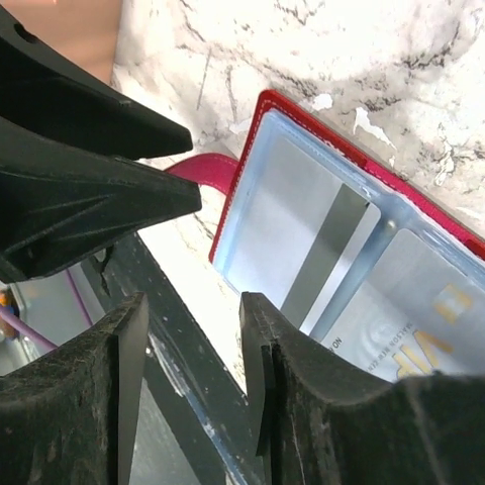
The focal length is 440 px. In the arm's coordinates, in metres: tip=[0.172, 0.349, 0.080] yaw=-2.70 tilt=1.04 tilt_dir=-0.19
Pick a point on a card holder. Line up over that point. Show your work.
Card holder: at (374, 280)
Where the gripper would land: (310, 261)
Offset right in the picture ≈ 0.031 m
Offset up in the picture ≈ 0.002 m
Picture right, in the arm's axes = (cos(yaw), sin(yaw)) = (cos(-2.70), sin(-2.70)) = (-0.904, -0.427)
Picture up, in the arm's axes = (-sin(yaw), cos(yaw)) = (0.427, -0.904)
Move = offset right × picture right + offset up × picture up = 0.031 × (-0.904, -0.427) + 0.002 × (0.427, -0.904) = (-0.027, -0.015) m
New position = tip + move = (0.172, 0.349) + (-0.027, -0.015) = (0.145, 0.334) m
Distance to move = √((-0.027)² + (-0.015)²) = 0.031 m
Lined up already (within 0.02 m)? 0.031 ≥ 0.02, so no
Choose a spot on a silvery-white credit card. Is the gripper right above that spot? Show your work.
Silvery-white credit card: at (421, 323)
Where the gripper would land: (310, 261)
Offset right in the picture ≈ 0.050 m
Offset up in the picture ≈ -0.007 m
Picture right, in the arm's axes = (cos(yaw), sin(yaw)) = (cos(-2.70), sin(-2.70)) = (-0.904, -0.427)
Picture up, in the arm's axes = (-sin(yaw), cos(yaw)) = (0.427, -0.904)
Move = offset right × picture right + offset up × picture up = 0.050 × (-0.904, -0.427) + (-0.007) × (0.427, -0.904) = (-0.048, -0.015) m
New position = tip + move = (0.172, 0.349) + (-0.048, -0.015) = (0.124, 0.334) m
Distance to move = √((-0.048)² + (-0.015)²) = 0.050 m
Lined up (within 0.02 m)? 0.050 ≥ 0.02, so no
